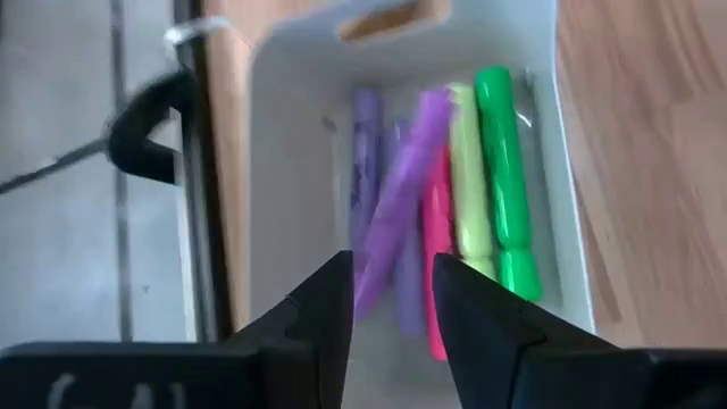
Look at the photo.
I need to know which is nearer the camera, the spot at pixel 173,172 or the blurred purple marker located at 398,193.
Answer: Pretty sure it's the blurred purple marker located at 398,193.
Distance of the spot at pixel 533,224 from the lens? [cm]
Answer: The camera is 18.8 cm from the spot at pixel 533,224.
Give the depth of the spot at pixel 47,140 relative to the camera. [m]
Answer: It's roughly 1.898 m from the lens.
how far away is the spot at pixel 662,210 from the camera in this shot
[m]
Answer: That's 0.169 m.
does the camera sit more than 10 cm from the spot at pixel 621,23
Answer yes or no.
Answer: Yes.
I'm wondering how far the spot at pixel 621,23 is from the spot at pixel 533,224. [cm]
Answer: Approximately 11.4 cm.
